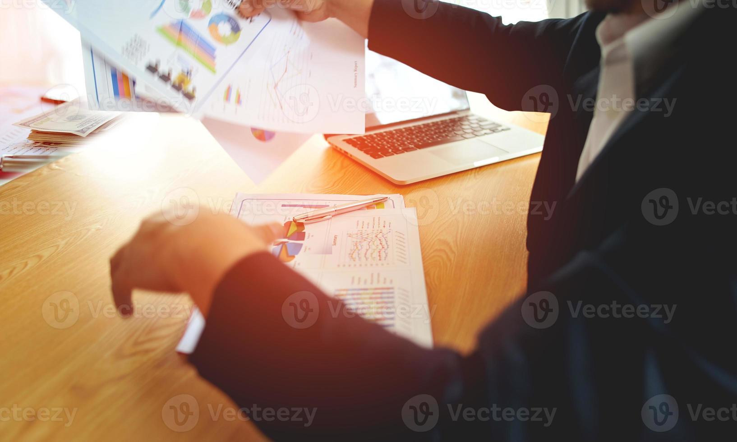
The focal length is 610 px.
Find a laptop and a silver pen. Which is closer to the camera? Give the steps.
Laptop: at (425, 127), depth ≈ 96.5 cm
Silver pen: at (336, 210), depth ≈ 72.2 cm
Compare the depths: 72.2 < 96.5
Closer: silver pen
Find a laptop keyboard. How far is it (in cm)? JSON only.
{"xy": [425, 135], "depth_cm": 93.8}
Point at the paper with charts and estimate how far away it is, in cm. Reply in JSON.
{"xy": [349, 258], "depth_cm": 64.3}
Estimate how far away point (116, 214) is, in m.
0.742
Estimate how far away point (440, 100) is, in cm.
101.9
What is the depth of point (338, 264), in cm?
63.4
